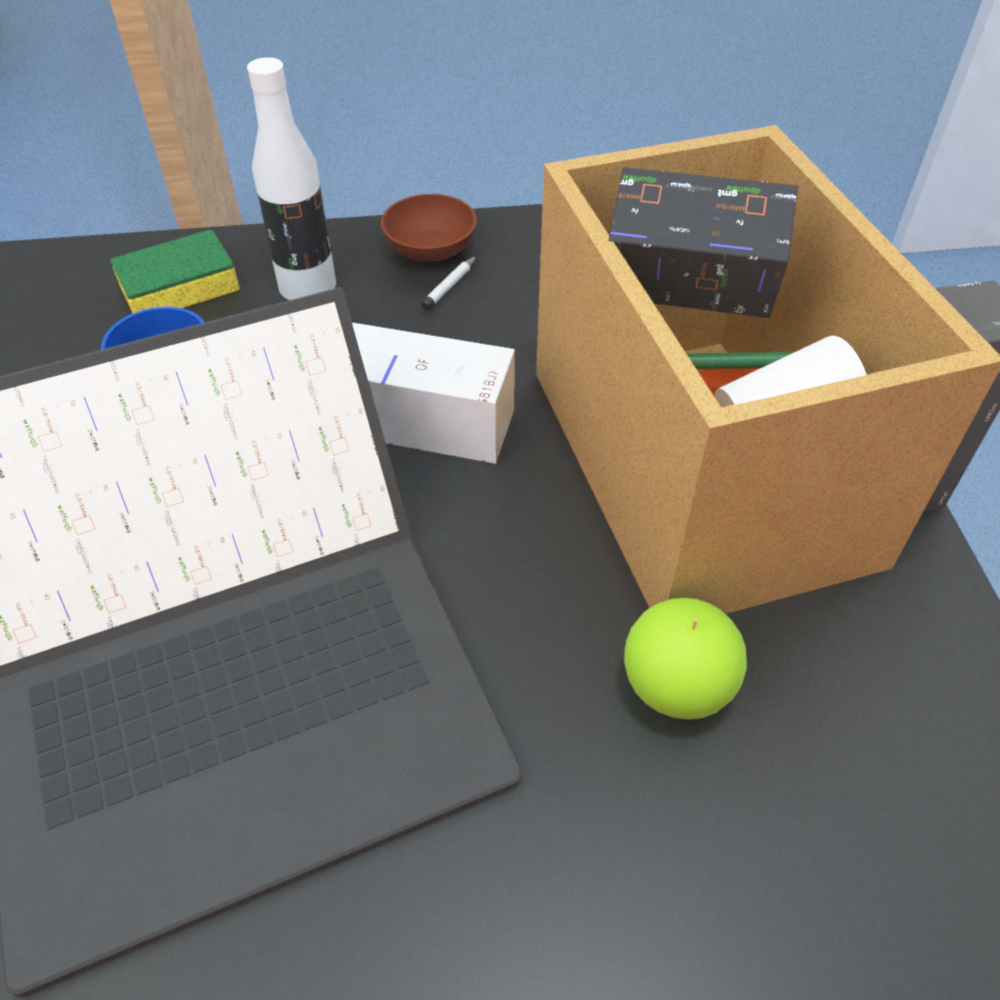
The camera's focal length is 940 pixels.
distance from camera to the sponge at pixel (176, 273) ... 95 centimeters
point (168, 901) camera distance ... 58 centimeters
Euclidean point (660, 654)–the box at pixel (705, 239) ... 29 centimeters
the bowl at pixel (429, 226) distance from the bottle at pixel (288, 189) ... 21 centimeters
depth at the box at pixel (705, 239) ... 66 centimeters
